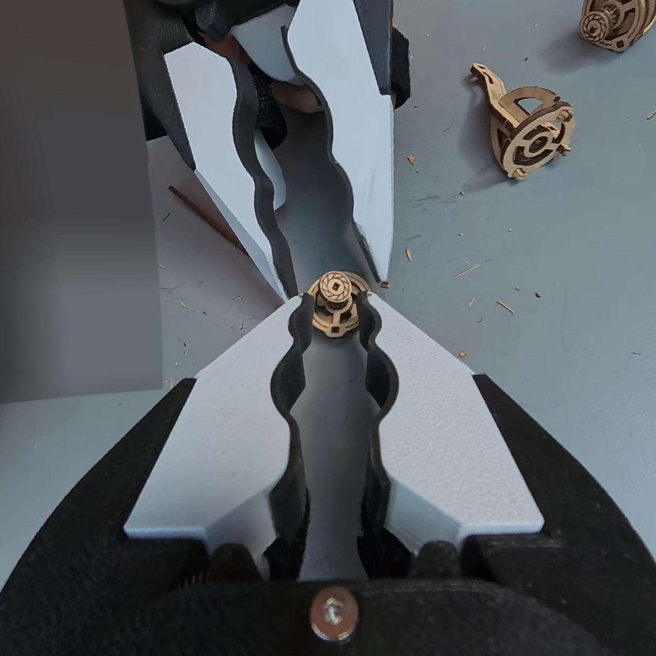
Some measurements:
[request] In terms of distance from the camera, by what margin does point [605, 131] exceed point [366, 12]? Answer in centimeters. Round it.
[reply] 4 cm
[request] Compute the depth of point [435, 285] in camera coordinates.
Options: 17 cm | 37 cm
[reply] 17 cm
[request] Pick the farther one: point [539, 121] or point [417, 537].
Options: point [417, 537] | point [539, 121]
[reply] point [539, 121]
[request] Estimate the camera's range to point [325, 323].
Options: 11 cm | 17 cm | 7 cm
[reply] 17 cm
